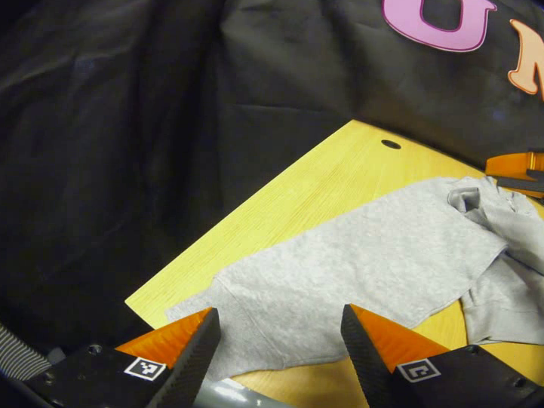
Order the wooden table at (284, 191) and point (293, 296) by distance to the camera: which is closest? I'd say point (293, 296).
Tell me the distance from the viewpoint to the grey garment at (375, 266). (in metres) Looks like 0.231 metres.
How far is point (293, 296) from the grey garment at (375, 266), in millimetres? Looks like 100 millimetres.
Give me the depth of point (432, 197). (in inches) Point (432, 197) sits about 13.9 inches away.
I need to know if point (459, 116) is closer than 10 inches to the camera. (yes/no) no
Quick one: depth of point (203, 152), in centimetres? Approximately 67.8 centimetres.
